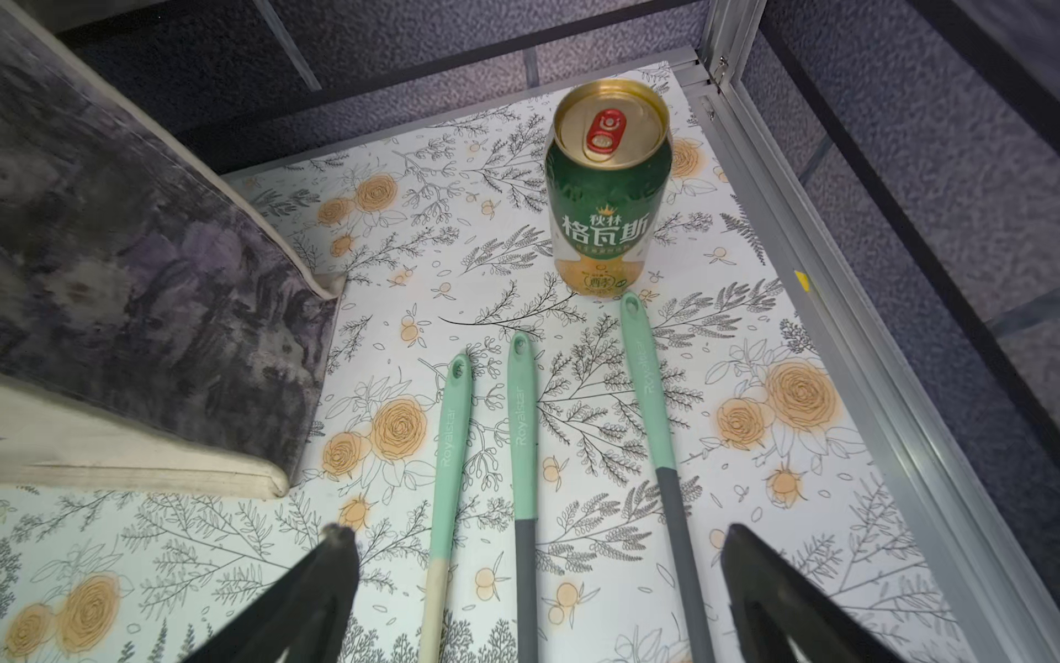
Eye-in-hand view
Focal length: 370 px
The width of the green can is 6 cm.
